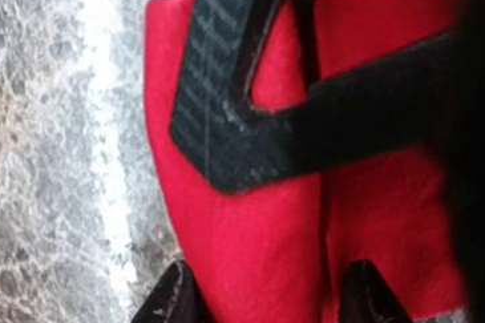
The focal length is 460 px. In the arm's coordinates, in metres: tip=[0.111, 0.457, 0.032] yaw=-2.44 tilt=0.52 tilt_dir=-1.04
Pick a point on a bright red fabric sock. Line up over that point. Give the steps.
Bright red fabric sock: pixel (254, 249)
Spot straight below the gripper: (271, 273)
Offset right in the image ≈ -0.003 m
Offset up in the image ≈ 0.007 m
Image right, in the arm's axes = (cos(yaw), sin(yaw)) = (cos(-2.44), sin(-2.44)) = (-0.764, -0.645)
Image up, in the arm's axes = (-sin(yaw), cos(yaw)) = (0.645, -0.764)
Move = offset right · image right + offset up · image up = -0.003 · (-0.764, -0.645) + 0.007 · (0.645, -0.764) = (0.007, -0.003) m
New position = tip + move = (0.111, 0.457) + (0.007, -0.003) = (0.118, 0.454) m
Distance to move = √(0.007² + (-0.003)²) = 0.008 m
Lined up before the move (within 0.02 m)? 0.008 < 0.02, so yes
